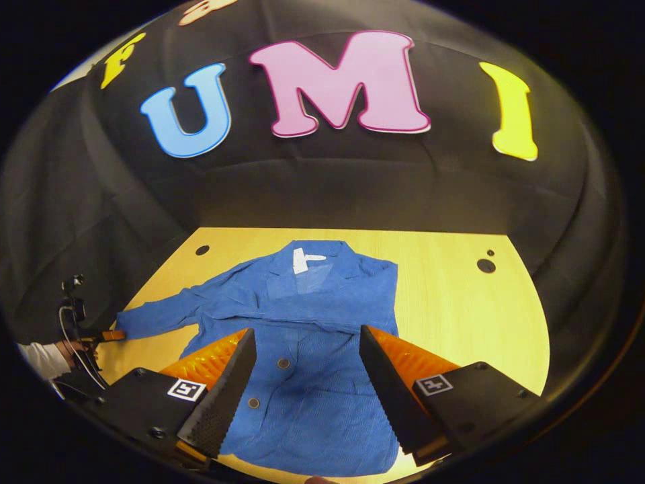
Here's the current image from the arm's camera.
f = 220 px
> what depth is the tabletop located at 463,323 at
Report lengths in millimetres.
It's 337 mm away.
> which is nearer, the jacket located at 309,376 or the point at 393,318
The jacket located at 309,376.
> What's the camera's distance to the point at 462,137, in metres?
Somewhere near 0.361 m.
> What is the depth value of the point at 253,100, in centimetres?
About 39.4 cm from the camera.
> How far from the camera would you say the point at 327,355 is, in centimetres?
Its depth is about 32.1 cm.
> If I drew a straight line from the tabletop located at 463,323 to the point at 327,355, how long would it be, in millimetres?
roughly 281 mm
